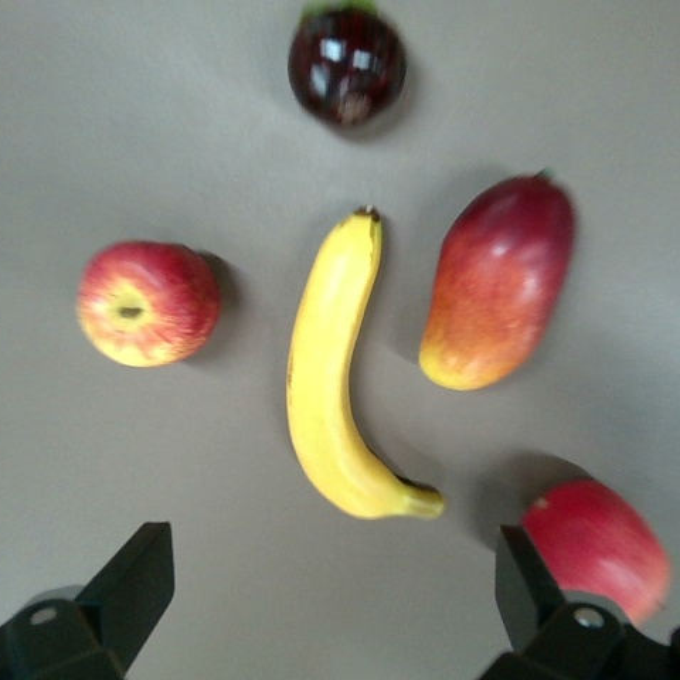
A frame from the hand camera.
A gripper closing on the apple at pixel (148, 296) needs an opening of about 74 millimetres.
